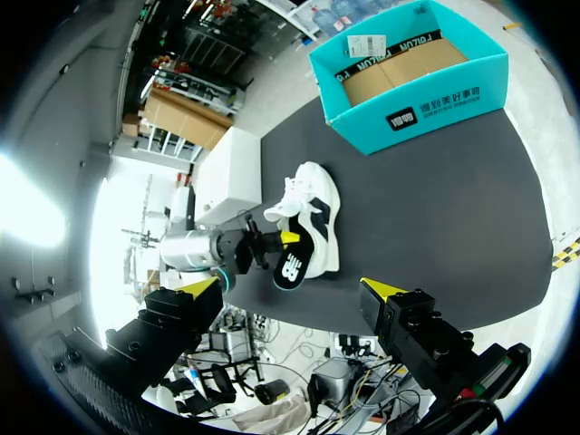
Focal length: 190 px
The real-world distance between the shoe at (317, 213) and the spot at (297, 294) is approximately 246 mm.
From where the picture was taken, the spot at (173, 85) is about 2282 mm away.
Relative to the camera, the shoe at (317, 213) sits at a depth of 424 mm.
